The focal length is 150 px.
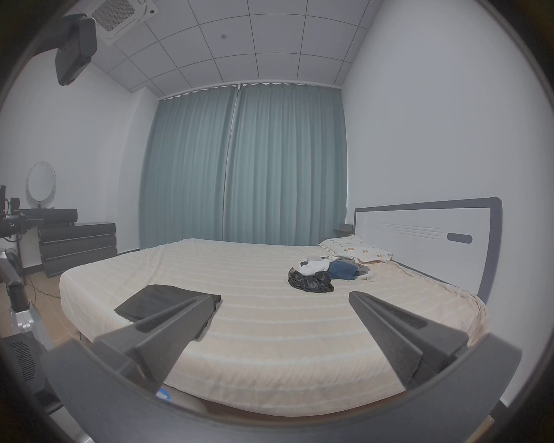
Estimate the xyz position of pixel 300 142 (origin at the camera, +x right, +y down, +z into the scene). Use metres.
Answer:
(0.330, -1.101, 1.932)

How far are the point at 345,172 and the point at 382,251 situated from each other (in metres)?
1.313

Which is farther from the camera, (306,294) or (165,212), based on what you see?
(165,212)

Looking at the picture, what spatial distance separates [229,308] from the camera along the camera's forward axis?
47.1 centimetres

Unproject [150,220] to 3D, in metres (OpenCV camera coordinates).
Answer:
(-2.070, -0.022, 2.001)

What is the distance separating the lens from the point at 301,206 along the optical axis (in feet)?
6.504

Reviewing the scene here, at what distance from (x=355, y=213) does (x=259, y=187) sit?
4.128 ft

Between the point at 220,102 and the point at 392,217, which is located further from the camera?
the point at 220,102

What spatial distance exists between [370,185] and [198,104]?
2.818 m

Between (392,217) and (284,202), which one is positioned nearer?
(392,217)

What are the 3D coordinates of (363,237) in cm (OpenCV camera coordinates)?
(90.7, 16.4, 142.9)

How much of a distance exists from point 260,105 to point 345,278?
246.9cm

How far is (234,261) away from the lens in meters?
1.006

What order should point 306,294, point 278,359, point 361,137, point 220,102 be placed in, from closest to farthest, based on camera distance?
point 278,359 → point 306,294 → point 361,137 → point 220,102

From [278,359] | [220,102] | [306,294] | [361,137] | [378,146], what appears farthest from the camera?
[220,102]

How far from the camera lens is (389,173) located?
1050 millimetres

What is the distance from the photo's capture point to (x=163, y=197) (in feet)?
6.511

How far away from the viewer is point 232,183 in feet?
6.483

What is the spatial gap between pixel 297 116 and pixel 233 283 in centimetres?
227.9

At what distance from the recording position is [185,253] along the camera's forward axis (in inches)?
41.11

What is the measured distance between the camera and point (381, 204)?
1.180 m

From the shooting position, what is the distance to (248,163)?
1.959 meters

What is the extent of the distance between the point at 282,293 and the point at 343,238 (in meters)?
1.178
